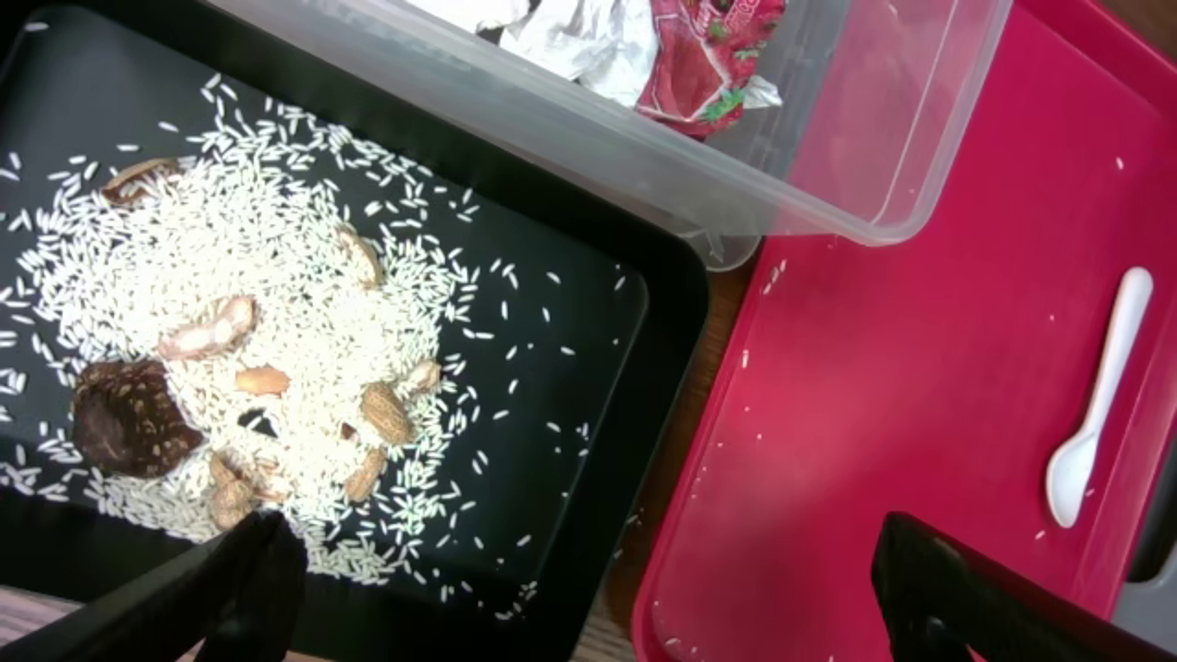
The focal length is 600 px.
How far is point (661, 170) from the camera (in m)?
0.181
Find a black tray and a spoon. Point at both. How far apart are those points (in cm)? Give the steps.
Black tray: pixel (103, 76), depth ~ 20.6 cm
Spoon: pixel (1069, 471), depth ~ 33.6 cm
Gap across the image ~ 47.4 cm
Depth gap = 33.6 - 20.6 = 13.0 cm
Total distance = sqrt(gap across the image**2 + depth gap**2) = sqrt(47.4**2 + 13.0**2) = 49.2 cm
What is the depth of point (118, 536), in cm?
21.2
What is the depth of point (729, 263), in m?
0.273
